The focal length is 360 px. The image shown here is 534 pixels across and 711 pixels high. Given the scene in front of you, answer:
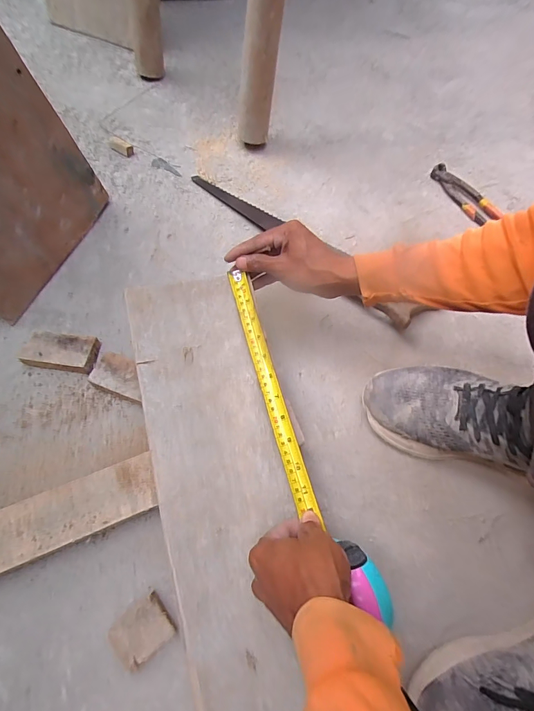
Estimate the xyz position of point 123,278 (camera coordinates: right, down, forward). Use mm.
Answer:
(-223, -120, 560)

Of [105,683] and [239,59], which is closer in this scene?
[105,683]

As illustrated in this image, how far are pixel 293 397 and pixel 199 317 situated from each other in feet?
0.533

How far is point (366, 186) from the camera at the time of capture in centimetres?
66.7

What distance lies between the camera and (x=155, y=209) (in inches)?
24.34

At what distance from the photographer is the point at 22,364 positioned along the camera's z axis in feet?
1.556

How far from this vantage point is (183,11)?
36.04 inches

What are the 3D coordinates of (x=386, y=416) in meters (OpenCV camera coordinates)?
(0.145, 0.074, 0.436)

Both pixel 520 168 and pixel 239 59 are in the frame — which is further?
pixel 239 59

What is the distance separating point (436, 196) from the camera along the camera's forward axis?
66.2 cm

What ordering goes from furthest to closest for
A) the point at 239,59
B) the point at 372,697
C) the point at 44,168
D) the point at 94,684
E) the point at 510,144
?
the point at 239,59 > the point at 510,144 > the point at 44,168 > the point at 94,684 > the point at 372,697

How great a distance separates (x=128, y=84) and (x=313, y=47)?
1.386 ft

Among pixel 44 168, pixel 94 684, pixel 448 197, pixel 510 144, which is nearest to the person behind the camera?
pixel 94 684

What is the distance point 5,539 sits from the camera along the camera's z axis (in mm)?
355

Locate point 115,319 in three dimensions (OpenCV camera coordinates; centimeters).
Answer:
(-21.7, -5.1, 51.7)

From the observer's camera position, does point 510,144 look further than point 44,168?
Yes

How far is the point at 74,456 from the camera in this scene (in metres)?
0.430

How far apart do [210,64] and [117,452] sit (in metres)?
0.839

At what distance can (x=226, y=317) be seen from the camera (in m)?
0.442

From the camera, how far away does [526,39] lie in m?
0.891

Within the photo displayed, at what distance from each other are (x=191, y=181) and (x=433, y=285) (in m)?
0.469

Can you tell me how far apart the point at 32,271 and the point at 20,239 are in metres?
0.047

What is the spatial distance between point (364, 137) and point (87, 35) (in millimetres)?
680
